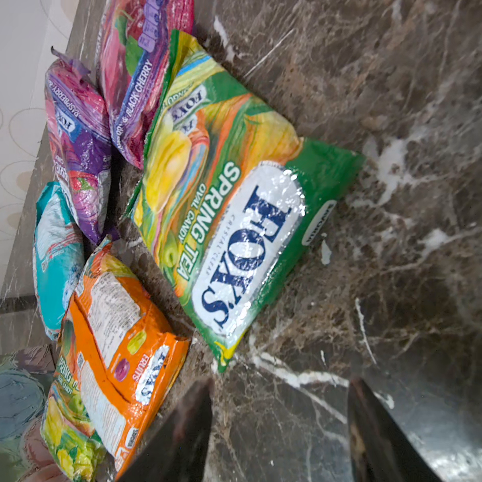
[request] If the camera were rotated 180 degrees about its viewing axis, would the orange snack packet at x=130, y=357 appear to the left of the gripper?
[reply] No.
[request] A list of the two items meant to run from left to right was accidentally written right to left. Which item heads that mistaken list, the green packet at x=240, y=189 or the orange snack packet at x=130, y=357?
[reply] The green packet.
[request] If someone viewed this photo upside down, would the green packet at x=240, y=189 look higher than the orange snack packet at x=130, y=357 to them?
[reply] No.
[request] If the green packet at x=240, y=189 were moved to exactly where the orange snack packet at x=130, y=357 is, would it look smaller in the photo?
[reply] Yes.
